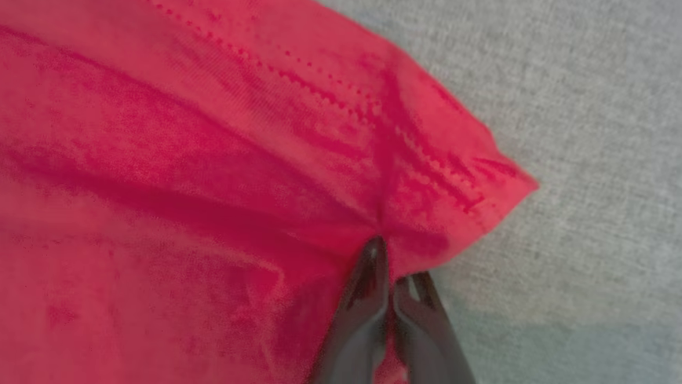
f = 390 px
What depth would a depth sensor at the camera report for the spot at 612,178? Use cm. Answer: 7.3 cm.
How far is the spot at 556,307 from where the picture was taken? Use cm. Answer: 7.9 cm.
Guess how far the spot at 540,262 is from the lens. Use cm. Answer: 7.7 cm.
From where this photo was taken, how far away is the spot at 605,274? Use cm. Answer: 7.7 cm.
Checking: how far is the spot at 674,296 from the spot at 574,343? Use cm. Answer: 2.5 cm.
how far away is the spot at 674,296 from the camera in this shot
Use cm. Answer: 7.8 cm.
